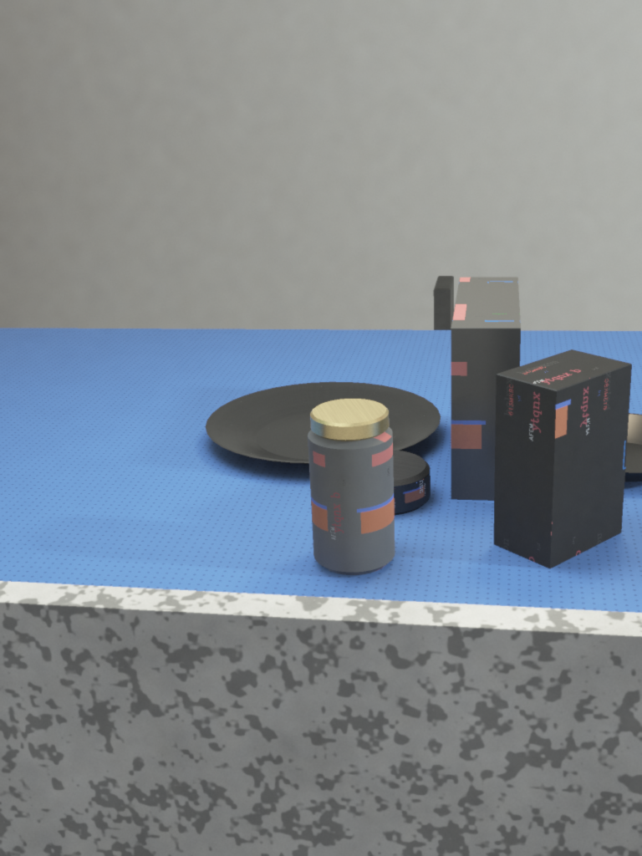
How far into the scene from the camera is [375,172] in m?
3.568

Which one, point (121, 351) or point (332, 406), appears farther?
point (121, 351)

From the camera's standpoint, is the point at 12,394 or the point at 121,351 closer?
the point at 12,394

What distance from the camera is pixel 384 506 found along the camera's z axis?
865 mm

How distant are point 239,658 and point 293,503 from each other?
524 mm

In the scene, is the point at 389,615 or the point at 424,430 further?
the point at 424,430

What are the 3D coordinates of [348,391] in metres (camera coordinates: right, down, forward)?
(0.033, -0.044, 1.275)

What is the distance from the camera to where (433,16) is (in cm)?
332.9

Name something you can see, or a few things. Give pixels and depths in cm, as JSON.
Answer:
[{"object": "plate", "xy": [287, 418], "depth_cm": 123.3}]

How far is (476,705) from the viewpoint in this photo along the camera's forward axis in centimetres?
48.4

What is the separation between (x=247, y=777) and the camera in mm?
520

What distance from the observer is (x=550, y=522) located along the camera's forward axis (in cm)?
86.2

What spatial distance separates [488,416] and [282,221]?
2878mm

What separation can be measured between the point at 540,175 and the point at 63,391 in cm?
237.3

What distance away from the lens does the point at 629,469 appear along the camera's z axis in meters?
1.052

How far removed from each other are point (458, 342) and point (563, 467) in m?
0.167

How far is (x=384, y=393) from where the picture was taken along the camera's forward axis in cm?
125.7

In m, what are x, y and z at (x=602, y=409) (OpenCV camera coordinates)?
(0.229, -0.015, 0.866)
